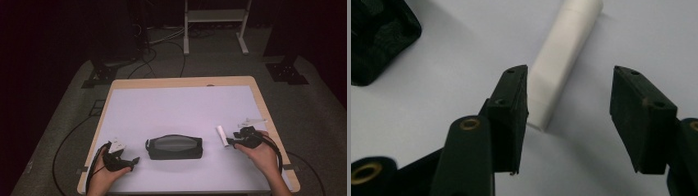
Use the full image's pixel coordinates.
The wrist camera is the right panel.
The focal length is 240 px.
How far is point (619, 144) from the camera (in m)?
0.134
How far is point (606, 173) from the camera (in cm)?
12.8
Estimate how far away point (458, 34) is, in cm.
16.9
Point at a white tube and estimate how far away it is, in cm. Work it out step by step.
Location: (562, 59)
Opposite edges: (541, 48), (573, 63)
Span in the image = √((573 - 541)² + (63 - 48)²) = 35 px
True span ≈ 2.0 cm
Depth = focal length · true span / span in the image = 240 · 2.0 / 35 = 13.7 cm
